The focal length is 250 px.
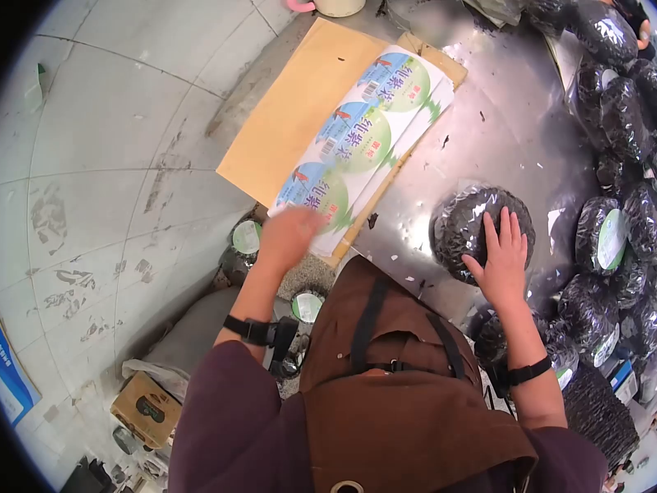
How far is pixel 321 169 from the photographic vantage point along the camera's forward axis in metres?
0.45

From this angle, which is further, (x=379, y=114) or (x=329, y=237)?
(x=329, y=237)

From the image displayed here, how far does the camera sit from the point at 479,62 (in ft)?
1.23

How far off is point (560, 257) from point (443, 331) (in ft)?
1.33

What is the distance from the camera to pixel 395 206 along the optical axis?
49.1 cm

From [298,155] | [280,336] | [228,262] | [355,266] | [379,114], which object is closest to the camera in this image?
[280,336]

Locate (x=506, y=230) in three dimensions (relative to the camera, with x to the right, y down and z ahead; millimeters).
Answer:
(287, -27, 334)

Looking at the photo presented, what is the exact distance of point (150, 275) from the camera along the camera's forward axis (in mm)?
700

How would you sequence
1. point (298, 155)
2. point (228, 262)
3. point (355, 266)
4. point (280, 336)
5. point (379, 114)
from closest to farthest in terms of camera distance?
1. point (280, 336)
2. point (379, 114)
3. point (298, 155)
4. point (355, 266)
5. point (228, 262)

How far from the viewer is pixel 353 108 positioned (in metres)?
0.41

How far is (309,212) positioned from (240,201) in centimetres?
79.3

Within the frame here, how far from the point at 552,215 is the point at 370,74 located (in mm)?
518

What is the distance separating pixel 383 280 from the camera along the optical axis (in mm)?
561

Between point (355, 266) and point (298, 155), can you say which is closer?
point (298, 155)

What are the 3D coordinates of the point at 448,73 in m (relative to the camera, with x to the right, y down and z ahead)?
(0.233, -0.353, 0.379)

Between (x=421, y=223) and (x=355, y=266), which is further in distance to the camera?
(x=355, y=266)

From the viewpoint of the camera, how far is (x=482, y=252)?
1.223ft

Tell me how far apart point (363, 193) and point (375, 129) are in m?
0.12

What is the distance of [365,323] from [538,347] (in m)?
0.29

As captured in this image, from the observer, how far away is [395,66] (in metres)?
0.38

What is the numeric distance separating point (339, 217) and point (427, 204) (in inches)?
7.11

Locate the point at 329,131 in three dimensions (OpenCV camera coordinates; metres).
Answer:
(-0.001, -0.211, 0.431)

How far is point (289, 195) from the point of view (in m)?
0.47
